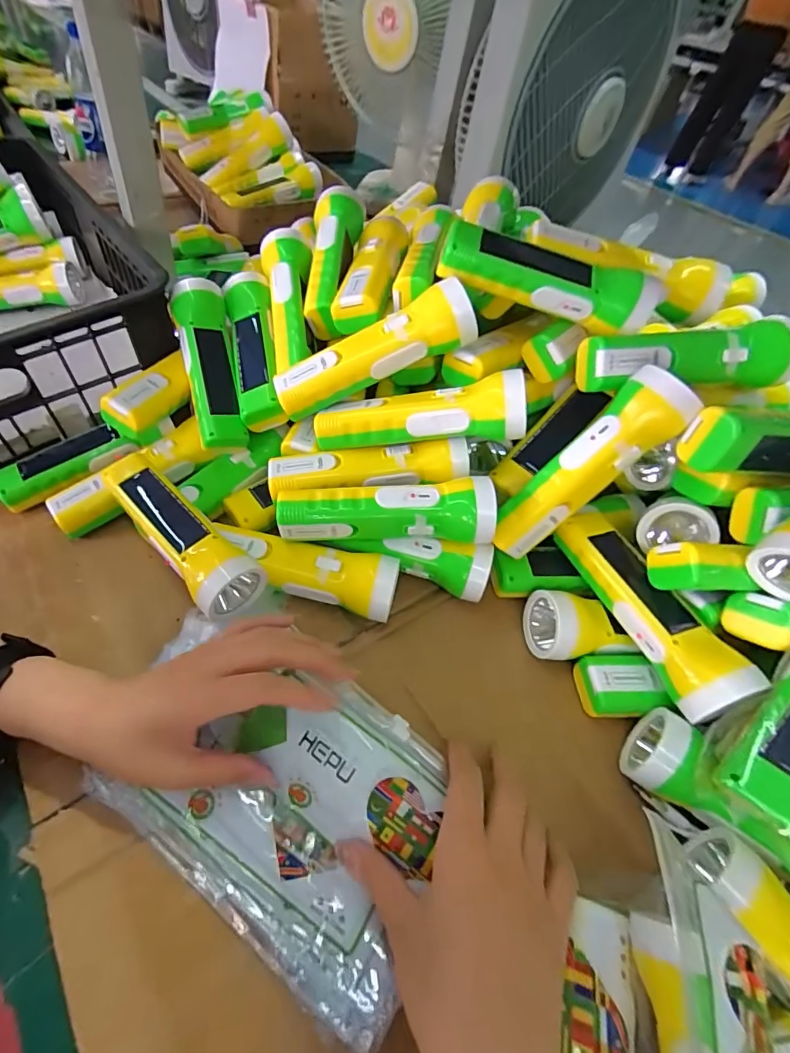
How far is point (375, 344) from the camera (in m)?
0.374
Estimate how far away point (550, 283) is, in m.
0.360
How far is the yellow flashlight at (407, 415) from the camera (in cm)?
38.8
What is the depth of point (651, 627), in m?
0.331
